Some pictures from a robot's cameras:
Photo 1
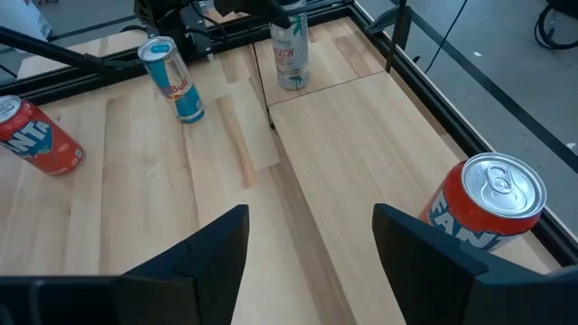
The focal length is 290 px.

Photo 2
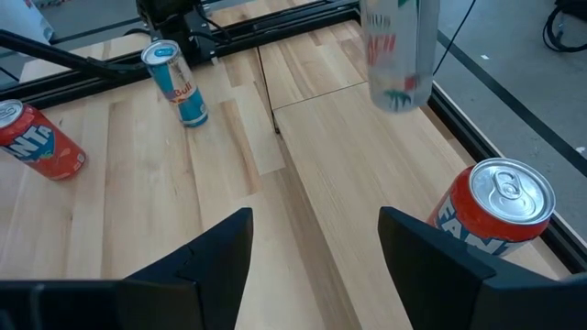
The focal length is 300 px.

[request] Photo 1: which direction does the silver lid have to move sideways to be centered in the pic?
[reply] Left
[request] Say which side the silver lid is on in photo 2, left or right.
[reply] Right
